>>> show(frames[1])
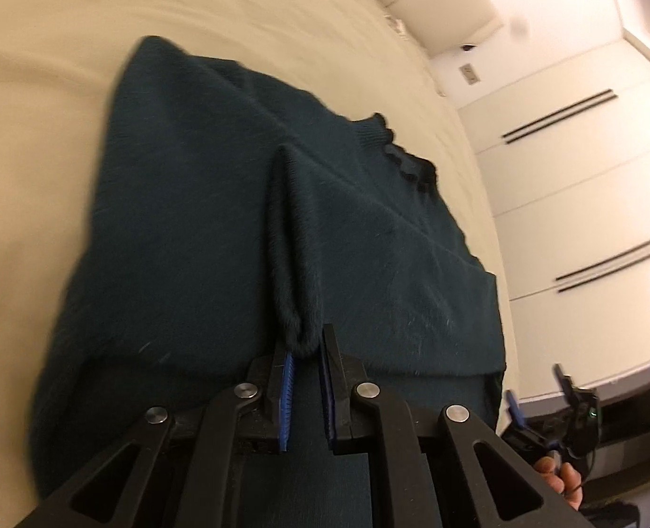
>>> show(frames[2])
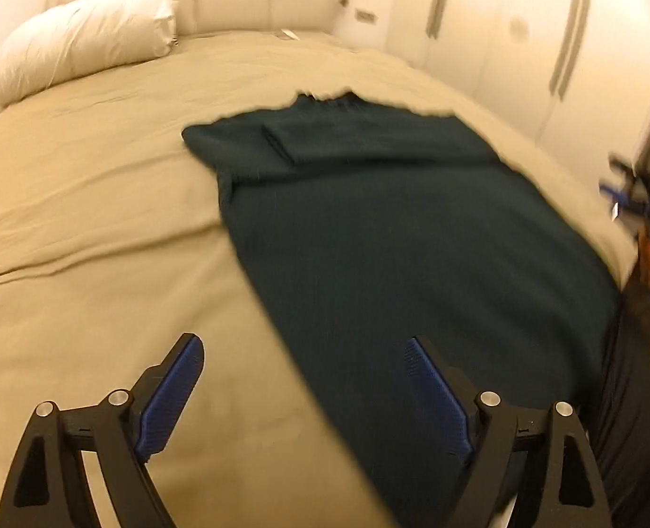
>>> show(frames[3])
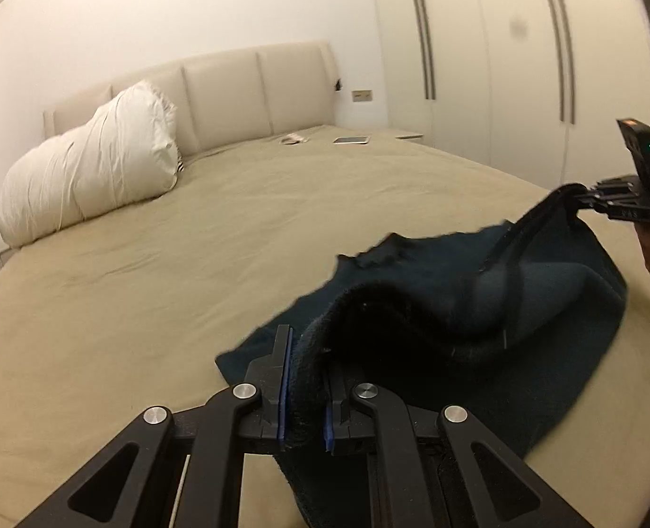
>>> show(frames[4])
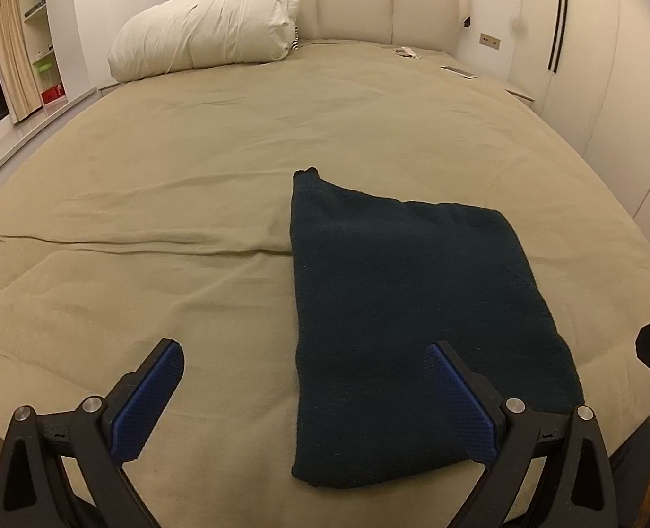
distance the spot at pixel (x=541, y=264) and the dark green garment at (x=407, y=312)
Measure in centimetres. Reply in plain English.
Straight line: 20.9cm.
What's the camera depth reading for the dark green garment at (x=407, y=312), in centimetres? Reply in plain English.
I'd estimate 20.7cm.
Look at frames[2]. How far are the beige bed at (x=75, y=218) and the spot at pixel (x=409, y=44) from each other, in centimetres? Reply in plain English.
Estimated: 255.1cm.
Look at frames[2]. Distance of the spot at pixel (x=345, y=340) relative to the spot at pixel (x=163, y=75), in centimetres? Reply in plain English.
My estimate is 82.5cm.
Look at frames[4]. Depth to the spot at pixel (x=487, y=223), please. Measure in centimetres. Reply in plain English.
Its depth is about 27.8cm.
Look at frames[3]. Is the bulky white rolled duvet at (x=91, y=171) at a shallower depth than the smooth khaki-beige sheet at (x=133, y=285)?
Nope
